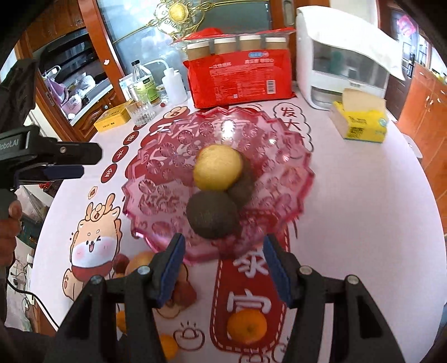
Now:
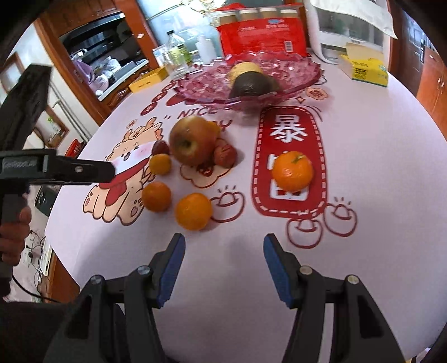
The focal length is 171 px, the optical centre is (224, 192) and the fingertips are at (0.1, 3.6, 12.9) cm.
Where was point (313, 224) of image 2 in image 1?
[263, 359]
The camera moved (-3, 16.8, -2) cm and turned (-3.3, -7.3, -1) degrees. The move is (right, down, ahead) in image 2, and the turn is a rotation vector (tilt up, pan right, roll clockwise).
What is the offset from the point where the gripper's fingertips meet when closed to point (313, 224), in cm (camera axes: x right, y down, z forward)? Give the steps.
In image 1: (263, 359)
Lens distortion: too large to triangulate
Depth ≈ 15.8 cm
Right of the camera ≈ 9.3 cm
Down from the camera ≈ 3.3 cm
Offset = (right, down, depth) − fingertips = (9.3, 3.3, 15.8) − (0.1, 3.6, 12.9) = (9.2, -0.3, 2.9) cm
Is that point where the fingertips would close? no
